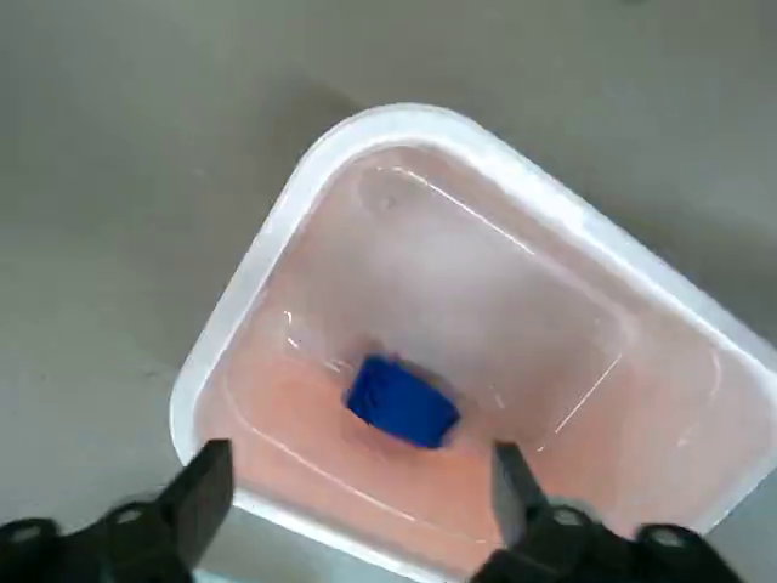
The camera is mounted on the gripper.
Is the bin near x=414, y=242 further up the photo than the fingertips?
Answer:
Yes.
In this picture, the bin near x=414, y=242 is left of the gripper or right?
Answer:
Right.
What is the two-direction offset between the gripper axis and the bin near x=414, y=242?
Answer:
2.3 cm to the right and 6.7 cm up.
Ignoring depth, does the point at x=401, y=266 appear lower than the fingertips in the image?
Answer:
No.
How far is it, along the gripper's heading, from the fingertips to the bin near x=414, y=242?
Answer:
21.5 cm.
